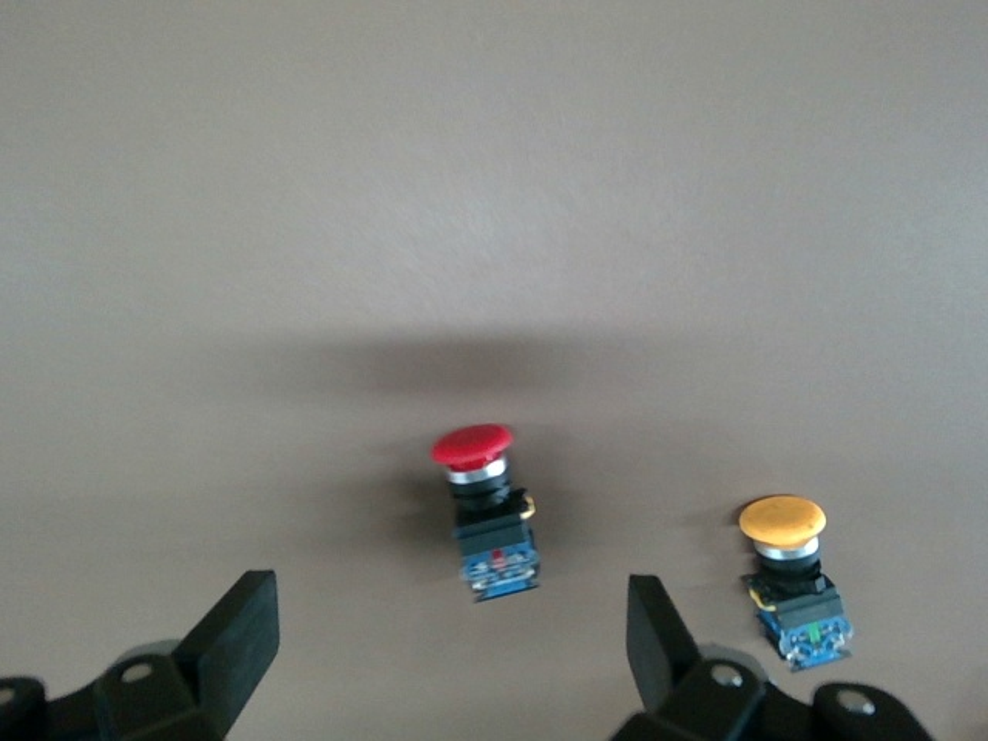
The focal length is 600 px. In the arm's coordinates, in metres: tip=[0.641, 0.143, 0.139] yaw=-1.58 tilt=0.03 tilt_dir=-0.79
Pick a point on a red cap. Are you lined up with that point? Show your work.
Red cap: pixel (468, 448)
Going straight down, the gripper lands at: (467, 478)
Error right in the image ≈ 0.001 m
Error up in the image ≈ 0.014 m
Image right, in the arm's axes = (cos(yaw), sin(yaw)) = (cos(-1.58), sin(-1.58)) = (-0.009, -1.000)
Image up, in the arm's axes = (-sin(yaw), cos(yaw)) = (1.000, -0.009)
Move = error right × image right + error up × image up = 0.001 × (-0.009, -1.000) + 0.014 × (1.000, -0.009) = (0.014, -0.001) m
Goal = tip + move = (0.641, 0.143) + (0.014, -0.001) = (0.655, 0.142) m
Length of the move = √(0.014² + (-0.001)²) = 0.014 m
Lined up (within 0.02 m)? 0.014 < 0.02, so yes
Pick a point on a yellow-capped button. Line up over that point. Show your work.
Yellow-capped button: pixel (783, 521)
Going straight down, the gripper lands at: (467, 478)
Error right in the image ≈ 0.155 m
Error up in the image ≈ -0.028 m
Image right, in the arm's axes = (cos(yaw), sin(yaw)) = (cos(-1.58), sin(-1.58)) = (-0.009, -1.000)
Image up, in the arm's axes = (-sin(yaw), cos(yaw)) = (1.000, -0.009)
Move = error right × image right + error up × image up = 0.155 × (-0.009, -1.000) + (-0.028) × (1.000, -0.009) = (-0.029, -0.155) m
Goal = tip + move = (0.641, 0.143) + (-0.029, -0.155) = (0.612, -0.012) m
Length of the move = √((-0.029)² + (-0.155)²) = 0.158 m
Lined up to begin with (within 0.02 m)? 0.158 ≥ 0.02, so no
